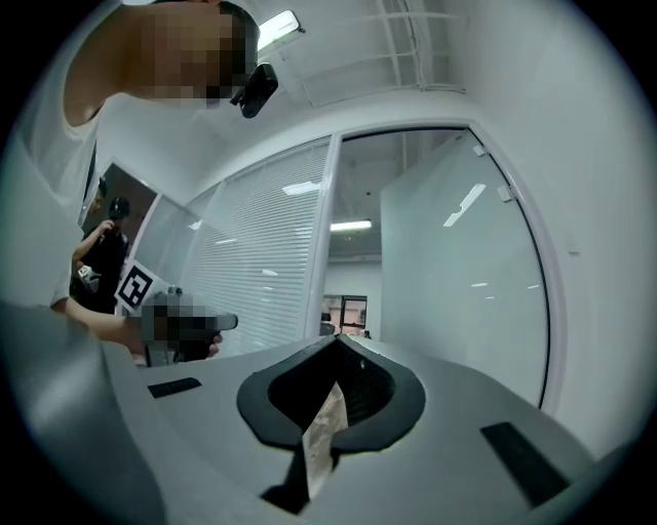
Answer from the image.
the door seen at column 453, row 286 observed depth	0.428 meters.
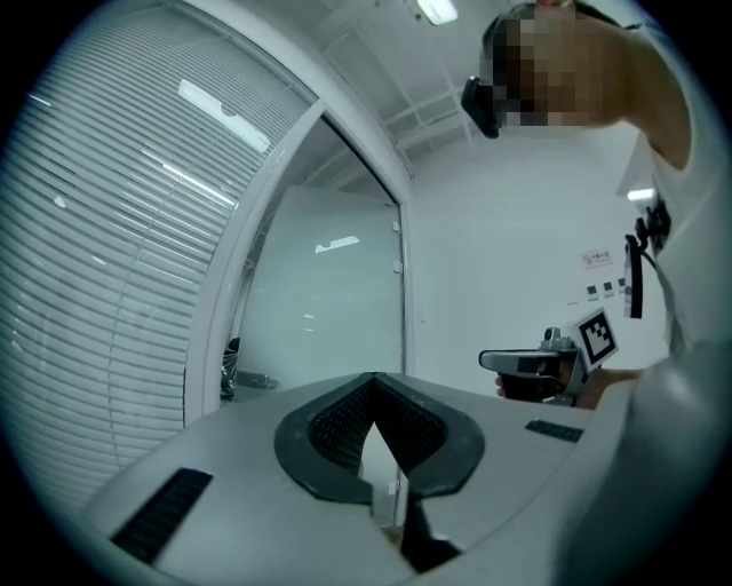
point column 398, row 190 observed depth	1.217 meters.
